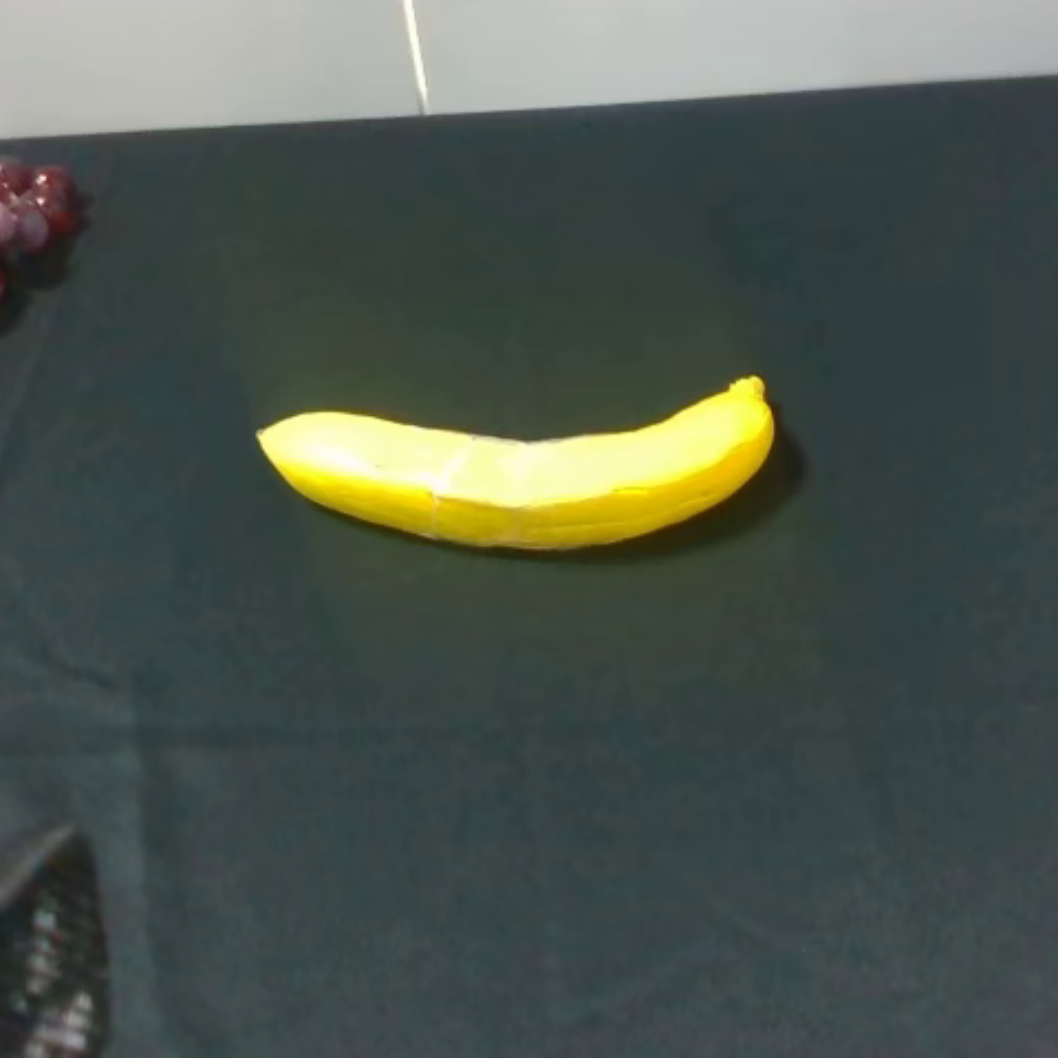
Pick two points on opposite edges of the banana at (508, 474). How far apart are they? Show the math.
Physical size ≈ 16.6 cm
Opposite edges: (300, 491), (766, 454)
Size in pixels = sqrt((766 - 300)^2 + (491 - 454)^2) = 467 px
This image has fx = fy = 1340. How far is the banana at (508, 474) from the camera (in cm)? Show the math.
Distance from the camera = focal length * physical size / size in pixels = 1340 * 16.6 / 467 = 47.6 cm
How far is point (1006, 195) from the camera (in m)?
0.61
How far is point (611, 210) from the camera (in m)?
0.61
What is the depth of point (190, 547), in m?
0.48
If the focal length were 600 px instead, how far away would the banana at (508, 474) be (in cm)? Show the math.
Distance from the camera = focal length * physical size / size in pixels = 600 * 16.6 / 467 = 21.3 cm
